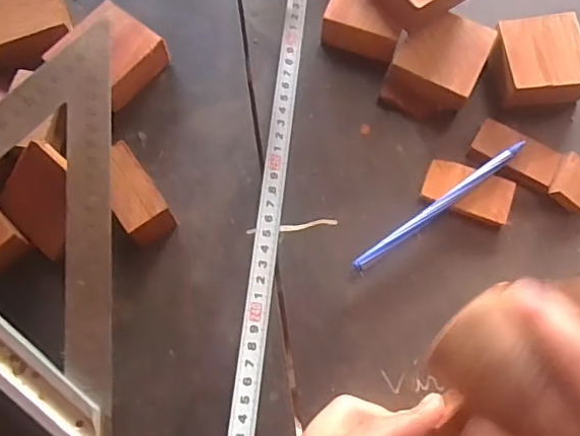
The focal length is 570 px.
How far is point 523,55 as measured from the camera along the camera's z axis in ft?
1.25

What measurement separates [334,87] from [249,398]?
8.44 inches

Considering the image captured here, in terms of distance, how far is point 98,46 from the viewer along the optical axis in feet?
1.13

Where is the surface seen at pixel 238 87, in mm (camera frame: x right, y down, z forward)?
(-37, -94, 404)

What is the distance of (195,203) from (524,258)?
21.1cm

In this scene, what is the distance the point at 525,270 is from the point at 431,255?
57 mm

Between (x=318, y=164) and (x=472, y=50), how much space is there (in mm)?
128

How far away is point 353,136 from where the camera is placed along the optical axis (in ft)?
1.29

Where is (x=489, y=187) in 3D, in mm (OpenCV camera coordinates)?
(127, -20, 371)

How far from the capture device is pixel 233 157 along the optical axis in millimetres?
386

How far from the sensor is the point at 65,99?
1.102ft

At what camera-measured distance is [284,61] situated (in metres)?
0.41

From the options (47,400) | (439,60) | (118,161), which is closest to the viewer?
(47,400)

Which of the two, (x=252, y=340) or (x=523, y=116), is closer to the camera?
(x=252, y=340)

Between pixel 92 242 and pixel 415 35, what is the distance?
249mm

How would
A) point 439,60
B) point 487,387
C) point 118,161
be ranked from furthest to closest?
point 439,60, point 118,161, point 487,387

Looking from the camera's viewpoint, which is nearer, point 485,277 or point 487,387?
point 487,387

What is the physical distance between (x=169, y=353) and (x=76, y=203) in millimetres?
105

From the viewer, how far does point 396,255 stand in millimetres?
366

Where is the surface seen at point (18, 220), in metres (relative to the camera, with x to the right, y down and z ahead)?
(-0.171, 0.001, 0.357)

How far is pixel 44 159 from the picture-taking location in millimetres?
338

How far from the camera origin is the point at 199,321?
0.35 meters

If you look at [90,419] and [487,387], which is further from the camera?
[90,419]
